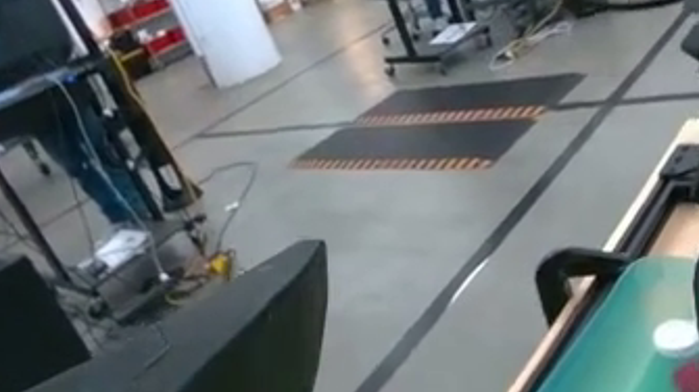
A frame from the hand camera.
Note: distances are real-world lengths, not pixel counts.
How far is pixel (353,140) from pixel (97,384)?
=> About 3.761 metres, straight-line.
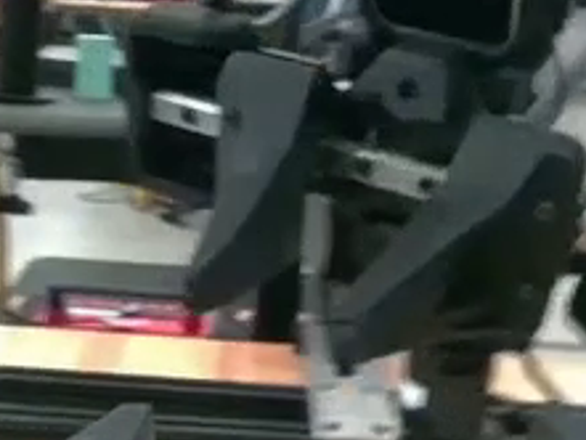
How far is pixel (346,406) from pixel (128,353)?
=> About 0.181 metres, straight-line.
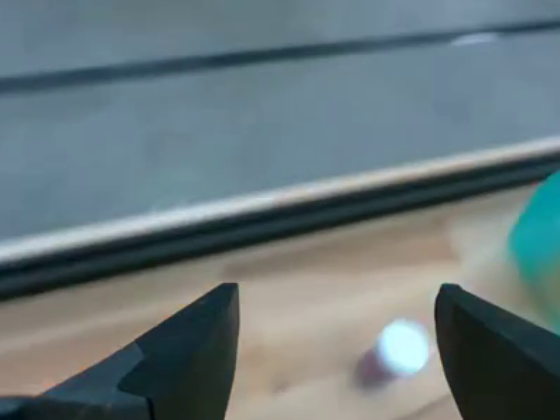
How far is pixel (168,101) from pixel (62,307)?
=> About 1.303 metres, straight-line.
